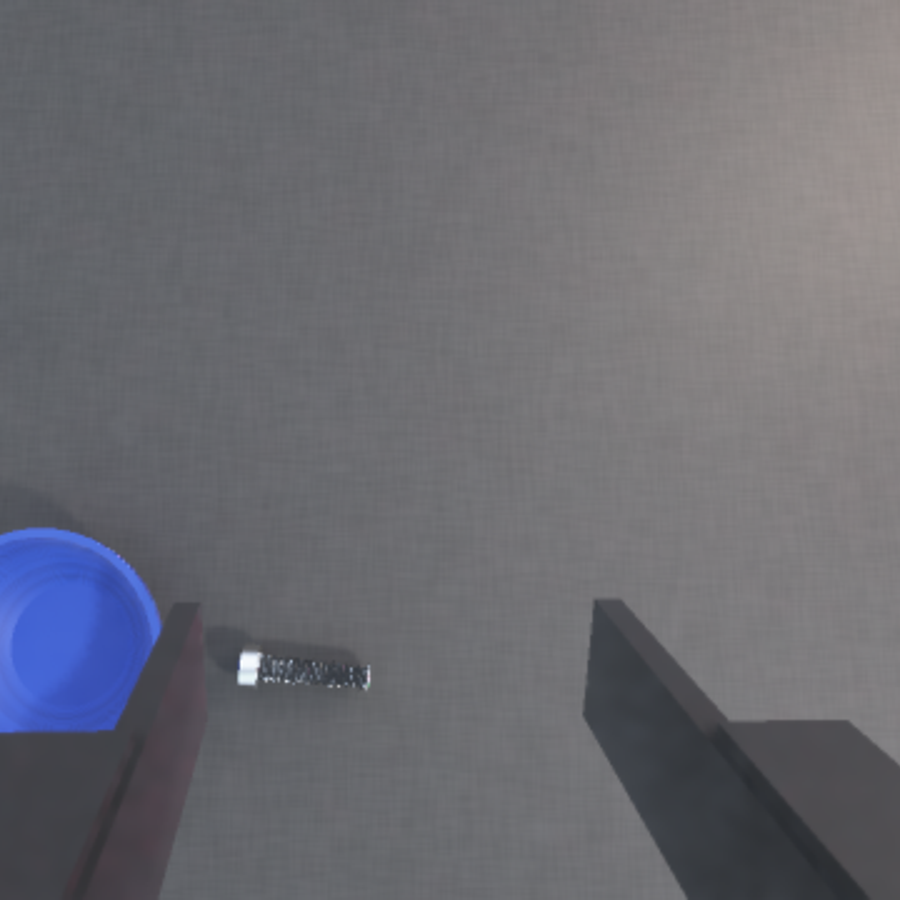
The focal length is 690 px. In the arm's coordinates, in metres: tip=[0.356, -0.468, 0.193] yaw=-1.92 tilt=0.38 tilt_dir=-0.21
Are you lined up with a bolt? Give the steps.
Bolt: at (296, 671)
Going straight down, the gripper lands at: (380, 584)
Gap right in the picture ≈ -0.031 m
Gap up in the picture ≈ -0.031 m
Picture right, in the arm's axes = (cos(yaw), sin(yaw)) = (cos(-1.92), sin(-1.92)) = (-0.342, -0.940)
Picture up, in the arm's axes = (-sin(yaw), cos(yaw)) = (0.940, -0.342)
Move = gap right × picture right + gap up × picture up = -0.031 × (-0.342, -0.940) + (-0.031) × (0.940, -0.342) = (-0.019, 0.040) m
New position = tip + move = (0.356, -0.468) + (-0.019, 0.040) = (0.337, -0.428) m
Distance to move = √((-0.019)² + 0.040²) = 0.044 m
Lined up (within 0.02 m)? 0.044 ≥ 0.02, so no
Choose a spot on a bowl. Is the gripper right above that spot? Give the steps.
Bowl: at (28, 641)
Going straight down, the gripper lands at: (380, 584)
Gap right in the picture ≈ -0.135 m
Gap up in the picture ≈ -0.020 m
Picture right, in the arm's axes = (cos(yaw), sin(yaw)) = (cos(-1.92), sin(-1.92)) = (-0.342, -0.940)
Picture up, in the arm's axes = (-sin(yaw), cos(yaw)) = (0.940, -0.342)
Move = gap right × picture right + gap up × picture up = -0.135 × (-0.342, -0.940) + (-0.020) × (0.940, -0.342) = (0.027, 0.134) m
New position = tip + move = (0.356, -0.468) + (0.027, 0.134) = (0.383, -0.334) m
Distance to move = √(0.027² + 0.134²) = 0.137 m
Lined up (within 0.02 m)? 0.137 ≥ 0.02, so no
